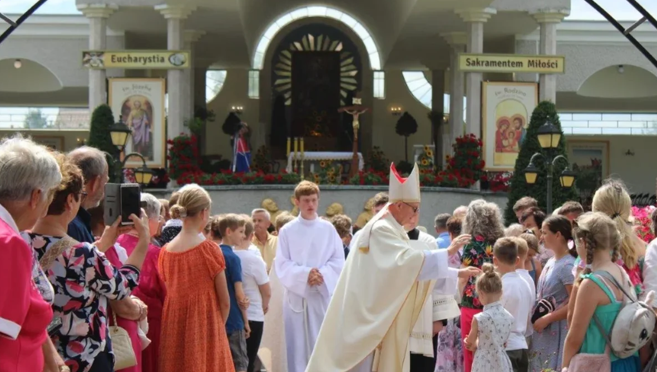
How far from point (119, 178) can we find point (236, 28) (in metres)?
10.5

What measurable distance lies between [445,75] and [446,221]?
24.7m

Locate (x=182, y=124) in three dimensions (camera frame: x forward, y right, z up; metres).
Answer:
(25.19, -3.53, 1.47)

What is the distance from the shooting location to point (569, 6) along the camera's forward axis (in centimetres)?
2538

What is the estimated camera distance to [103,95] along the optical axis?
25.3m

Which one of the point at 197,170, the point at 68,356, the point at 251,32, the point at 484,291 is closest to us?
the point at 68,356

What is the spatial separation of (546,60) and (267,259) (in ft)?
46.7

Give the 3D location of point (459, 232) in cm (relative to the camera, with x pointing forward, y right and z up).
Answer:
(986, 124, -44)

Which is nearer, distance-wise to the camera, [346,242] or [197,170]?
[346,242]

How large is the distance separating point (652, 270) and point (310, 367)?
2.62 m

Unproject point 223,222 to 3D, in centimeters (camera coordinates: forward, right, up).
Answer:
(921, -92, -32)

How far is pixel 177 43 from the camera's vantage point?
24673 mm

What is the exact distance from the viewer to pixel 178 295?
7671mm

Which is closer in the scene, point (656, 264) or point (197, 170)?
point (656, 264)

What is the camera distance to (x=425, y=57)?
1311 inches

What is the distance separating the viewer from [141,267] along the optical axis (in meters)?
5.82

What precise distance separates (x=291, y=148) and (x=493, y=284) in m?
26.6

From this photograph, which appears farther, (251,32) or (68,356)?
(251,32)

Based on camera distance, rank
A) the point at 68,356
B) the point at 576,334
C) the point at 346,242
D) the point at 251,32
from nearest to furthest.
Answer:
the point at 68,356
the point at 576,334
the point at 346,242
the point at 251,32

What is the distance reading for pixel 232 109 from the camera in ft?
116

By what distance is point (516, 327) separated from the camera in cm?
816

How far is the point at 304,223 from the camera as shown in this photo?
1044 cm

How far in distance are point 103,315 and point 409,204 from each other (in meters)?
3.10
